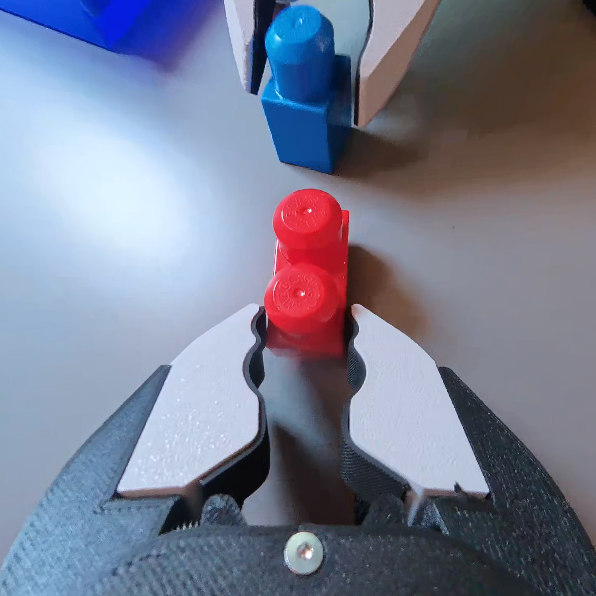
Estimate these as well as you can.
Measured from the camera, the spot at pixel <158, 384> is 3.4 in away.
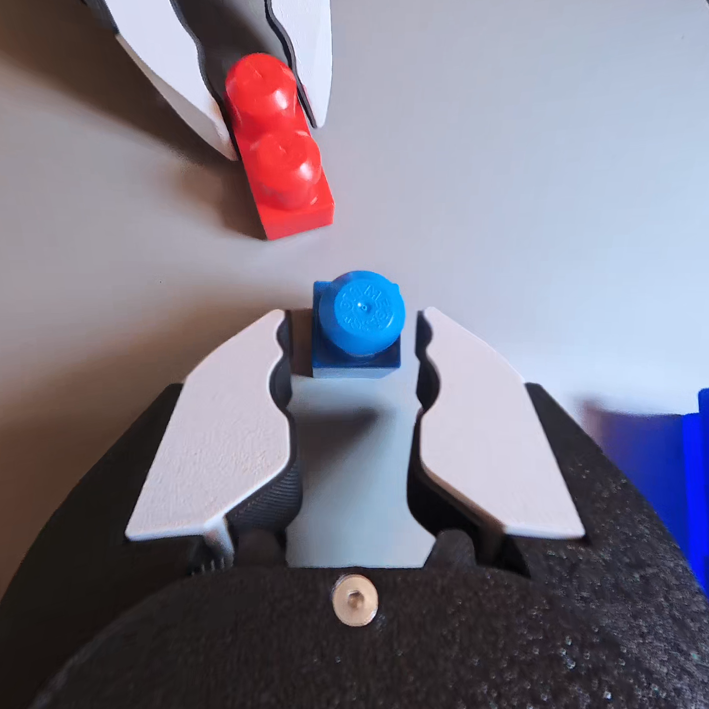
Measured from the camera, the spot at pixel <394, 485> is 6.4 in away.
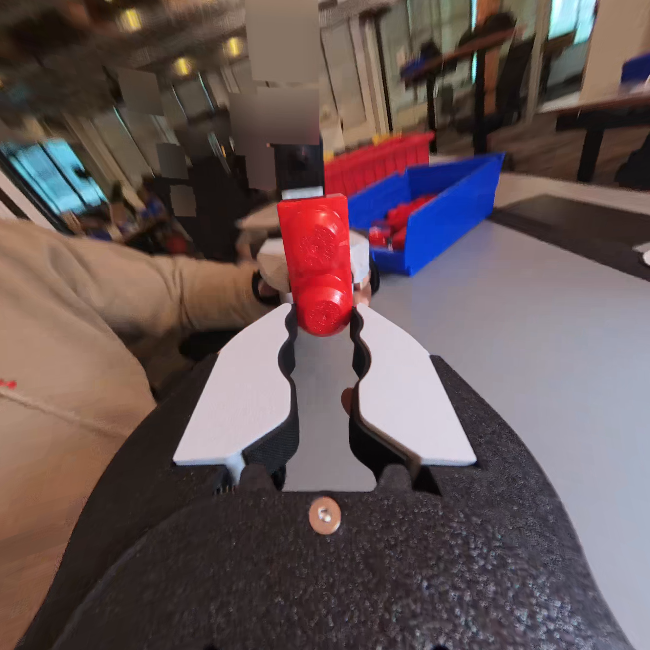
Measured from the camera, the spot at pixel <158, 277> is 15.5 in away.
